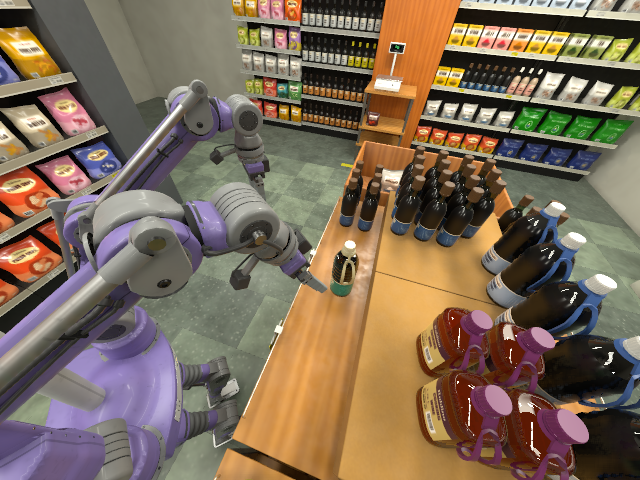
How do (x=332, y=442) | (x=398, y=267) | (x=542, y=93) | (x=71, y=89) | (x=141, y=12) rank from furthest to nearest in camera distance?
1. (x=141, y=12)
2. (x=542, y=93)
3. (x=71, y=89)
4. (x=398, y=267)
5. (x=332, y=442)

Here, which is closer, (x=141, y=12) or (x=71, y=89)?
(x=71, y=89)

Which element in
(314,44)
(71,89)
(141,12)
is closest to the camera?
(71,89)

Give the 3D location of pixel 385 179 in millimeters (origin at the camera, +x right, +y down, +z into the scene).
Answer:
(526, -486, 1804)

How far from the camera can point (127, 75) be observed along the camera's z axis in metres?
4.325

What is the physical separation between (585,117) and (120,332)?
4914 mm

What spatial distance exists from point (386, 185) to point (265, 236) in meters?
1.741

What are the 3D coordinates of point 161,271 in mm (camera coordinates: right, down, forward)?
(-136, 27, 192)

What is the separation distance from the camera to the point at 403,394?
591 millimetres

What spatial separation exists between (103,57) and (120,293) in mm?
2311

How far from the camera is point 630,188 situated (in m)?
2.766

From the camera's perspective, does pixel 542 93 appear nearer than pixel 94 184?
No

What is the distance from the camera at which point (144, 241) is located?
0.154 m

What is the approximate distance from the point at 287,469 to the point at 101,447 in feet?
2.137

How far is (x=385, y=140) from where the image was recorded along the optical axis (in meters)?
3.341

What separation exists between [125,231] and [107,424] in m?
0.568

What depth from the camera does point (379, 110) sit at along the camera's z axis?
10.853ft

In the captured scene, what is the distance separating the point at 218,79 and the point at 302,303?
5.138m

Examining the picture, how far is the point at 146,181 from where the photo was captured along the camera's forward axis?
0.456 meters

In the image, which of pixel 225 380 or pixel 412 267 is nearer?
pixel 412 267

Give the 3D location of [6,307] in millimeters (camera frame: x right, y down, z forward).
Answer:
(-2007, 432, 1438)

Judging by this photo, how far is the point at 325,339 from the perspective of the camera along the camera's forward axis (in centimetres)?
80.2

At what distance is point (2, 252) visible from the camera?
4.687 ft
